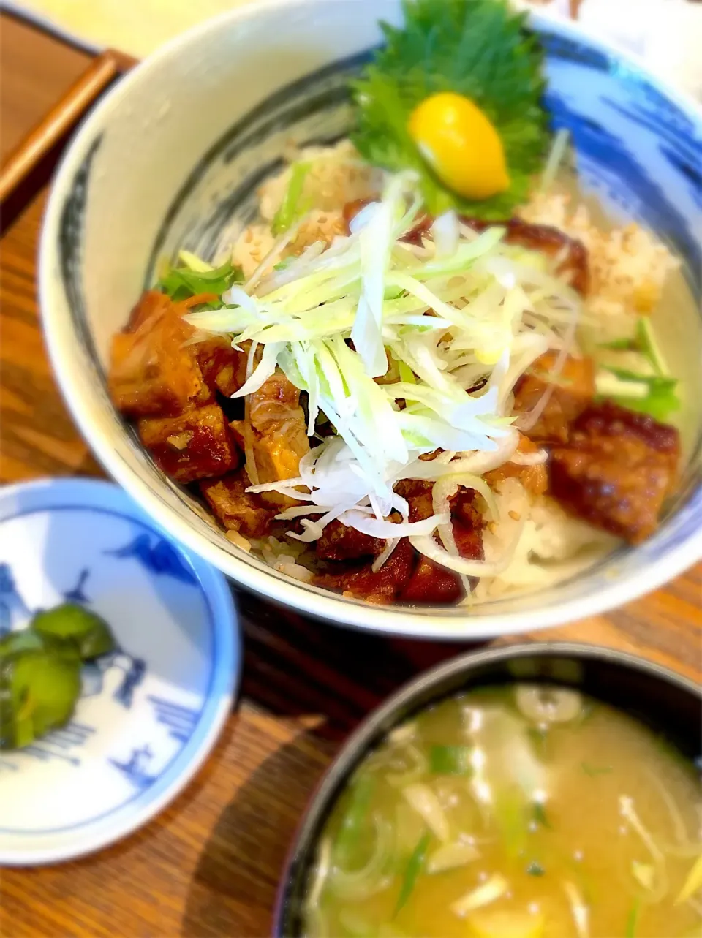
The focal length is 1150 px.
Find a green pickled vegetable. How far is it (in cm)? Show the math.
Position in the image: (76, 629)
Edge pixels: (36, 615), (115, 645)
Apparent span = sqrt((115 - 36)**2 + (645 - 615)**2) = 85 px
True span ~ 2.6 cm
Distance = focal length * true span / apparent span = 1150 * 2.6 / 85 = 35.2 cm
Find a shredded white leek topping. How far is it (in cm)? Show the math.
Position in the image: (406, 334)
Edge pixels: (314, 539), (463, 224)
Apparent span = sqrt((463 - 314)**2 + (539 - 224)**2) = 348 px
True span ~ 7.3 cm
Distance = focal length * true span / apparent span = 1150 * 7.3 / 348 = 24.1 cm
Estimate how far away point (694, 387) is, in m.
0.333
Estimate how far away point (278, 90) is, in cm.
33.6
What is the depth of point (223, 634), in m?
0.346
